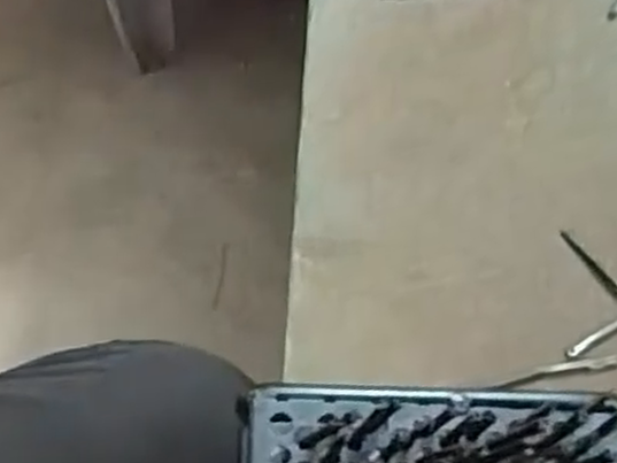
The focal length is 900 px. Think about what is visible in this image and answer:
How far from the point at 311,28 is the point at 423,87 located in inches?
2.61

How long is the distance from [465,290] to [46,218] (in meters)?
0.73

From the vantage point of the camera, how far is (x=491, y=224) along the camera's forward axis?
17.77 inches

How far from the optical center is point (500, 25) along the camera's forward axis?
0.49m

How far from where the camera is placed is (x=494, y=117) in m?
0.47

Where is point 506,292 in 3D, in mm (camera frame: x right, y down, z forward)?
(96, 29, 439)

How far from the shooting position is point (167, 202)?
1.04 meters

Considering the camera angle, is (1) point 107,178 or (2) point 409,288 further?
(1) point 107,178

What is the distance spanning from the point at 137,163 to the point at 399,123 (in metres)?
0.66

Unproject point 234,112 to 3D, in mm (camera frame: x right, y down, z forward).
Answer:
(-86, -140, 1055)

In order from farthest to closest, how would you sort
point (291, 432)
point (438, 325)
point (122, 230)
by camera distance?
point (122, 230) → point (438, 325) → point (291, 432)

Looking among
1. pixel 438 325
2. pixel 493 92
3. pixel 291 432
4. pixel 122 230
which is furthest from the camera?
pixel 122 230

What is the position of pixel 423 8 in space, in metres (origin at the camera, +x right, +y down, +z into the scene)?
(0.063, -0.121, 0.490)

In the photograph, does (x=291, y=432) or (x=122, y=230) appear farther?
(x=122, y=230)

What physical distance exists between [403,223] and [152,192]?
0.65m

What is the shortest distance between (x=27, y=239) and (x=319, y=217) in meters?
0.69

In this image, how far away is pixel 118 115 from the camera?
1.11 m

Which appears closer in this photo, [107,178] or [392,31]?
[392,31]

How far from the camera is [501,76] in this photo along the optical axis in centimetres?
47.5

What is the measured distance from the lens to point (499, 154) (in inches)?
18.26

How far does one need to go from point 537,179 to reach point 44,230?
2.381 ft

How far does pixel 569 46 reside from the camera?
490 millimetres

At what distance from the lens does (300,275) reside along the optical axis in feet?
1.42
